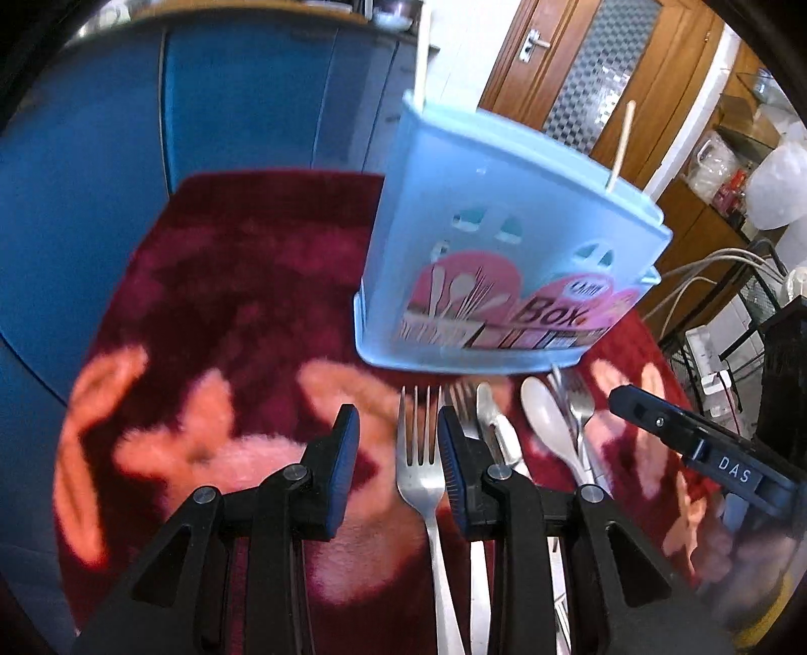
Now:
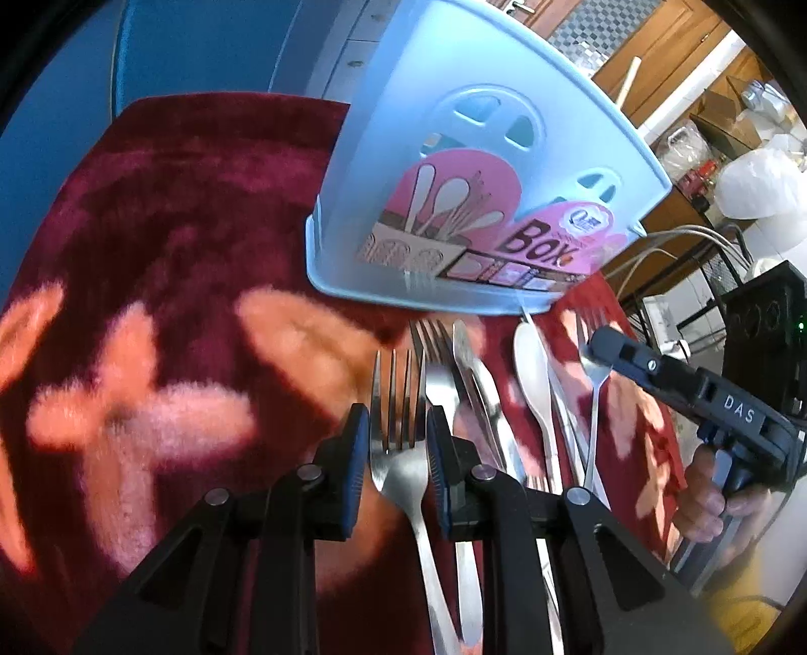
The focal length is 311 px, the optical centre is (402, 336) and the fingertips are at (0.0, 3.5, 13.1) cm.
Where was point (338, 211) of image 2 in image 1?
[376, 301]
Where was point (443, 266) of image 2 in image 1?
[467, 338]
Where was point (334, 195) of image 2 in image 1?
[371, 289]
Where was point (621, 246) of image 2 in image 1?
[636, 296]
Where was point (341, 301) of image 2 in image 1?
[384, 370]
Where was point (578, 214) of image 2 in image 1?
[578, 285]
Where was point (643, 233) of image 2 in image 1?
[657, 280]
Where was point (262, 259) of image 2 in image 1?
[318, 334]
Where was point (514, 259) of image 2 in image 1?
[529, 327]
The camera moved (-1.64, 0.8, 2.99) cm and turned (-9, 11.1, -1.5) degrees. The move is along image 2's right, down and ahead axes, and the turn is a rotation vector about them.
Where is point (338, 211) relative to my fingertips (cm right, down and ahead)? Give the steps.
Same point in image 1: (376, 301)
Lens distortion: too large to triangulate
Depth by eye ~ 11.5 cm
Right of the camera ~ -2.6 cm
Down from the camera ~ -5.0 cm
From the fingertips = (right, down, depth) - fingertips = (-2.6, -5.0, 11.5) - (0.0, 3.5, 13.1) = (-2.6, -8.5, -1.6) cm
Would closing now pinch that exact spot? no
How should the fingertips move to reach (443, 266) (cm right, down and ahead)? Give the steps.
Same point in image 1: (467, 338)
Lens distortion: small
Corrected for the turn = (467, 338) rotated by (9, -11.1, 1.5) degrees = (407, 290)
Disparity in x = 407 - 443 = -36 px
Pixels from centre = 407 - 402 = 5 px
Depth = (focal length * move right - pixels from centre * move ahead) / disparity = (311 * (-1.64) - 5 * 2.99) / (-36) = (-510.04 - 14.95) / (-36) = -524.99 / (-36) = 14.6 cm
Right of the camera = (x - centre x) * depth / focal length = (443 - 402) * 14.6 / 311 = 1.9 cm
Down from the camera = (y - centre y) * depth / focal length = (266 - 336) * 14.6 / 311 = -3.3 cm
From the fingertips = (right, down, depth) - fingertips = (1.9, -3.3, 14.6) - (0.0, 3.5, 13.1) = (1.9, -6.8, 1.5) cm
Would closing now pinch that exact spot? no
